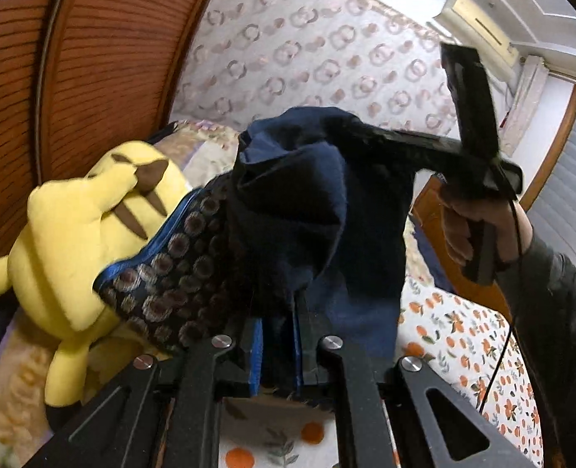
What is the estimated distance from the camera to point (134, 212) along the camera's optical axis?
12.35 inches

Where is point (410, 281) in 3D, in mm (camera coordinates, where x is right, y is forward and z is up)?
(180, 344, -70)

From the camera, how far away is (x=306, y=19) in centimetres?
132.4

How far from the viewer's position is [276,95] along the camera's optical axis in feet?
5.481

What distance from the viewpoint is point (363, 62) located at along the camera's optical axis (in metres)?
1.495

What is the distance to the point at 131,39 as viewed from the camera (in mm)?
459

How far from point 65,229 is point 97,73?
1.665 ft

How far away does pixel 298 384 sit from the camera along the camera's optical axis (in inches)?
2.68

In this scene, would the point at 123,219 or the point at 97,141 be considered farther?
the point at 97,141

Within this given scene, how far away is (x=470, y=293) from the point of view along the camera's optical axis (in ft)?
4.270

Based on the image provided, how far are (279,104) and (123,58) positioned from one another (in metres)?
1.365

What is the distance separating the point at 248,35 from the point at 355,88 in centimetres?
86.4

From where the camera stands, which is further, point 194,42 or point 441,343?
point 194,42

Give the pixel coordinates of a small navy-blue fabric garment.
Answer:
(307, 209)

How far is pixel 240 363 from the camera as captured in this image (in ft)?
0.244

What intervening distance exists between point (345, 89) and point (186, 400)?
197.1 centimetres

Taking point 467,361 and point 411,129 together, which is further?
point 411,129

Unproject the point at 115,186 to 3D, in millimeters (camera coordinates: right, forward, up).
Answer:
(-222, 274, 61)
